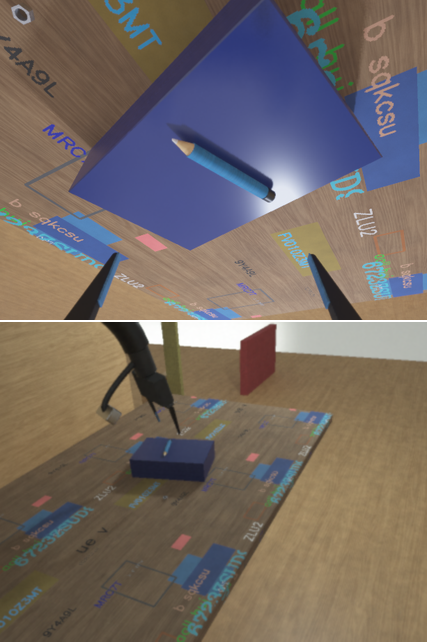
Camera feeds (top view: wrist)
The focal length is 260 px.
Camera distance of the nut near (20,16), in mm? About 159 mm
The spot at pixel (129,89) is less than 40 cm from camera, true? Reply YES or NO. YES
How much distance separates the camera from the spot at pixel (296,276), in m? About 0.419 m
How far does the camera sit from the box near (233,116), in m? About 0.149 m
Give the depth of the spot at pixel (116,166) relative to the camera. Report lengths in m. About 0.178 m
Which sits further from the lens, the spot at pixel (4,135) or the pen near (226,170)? The spot at pixel (4,135)
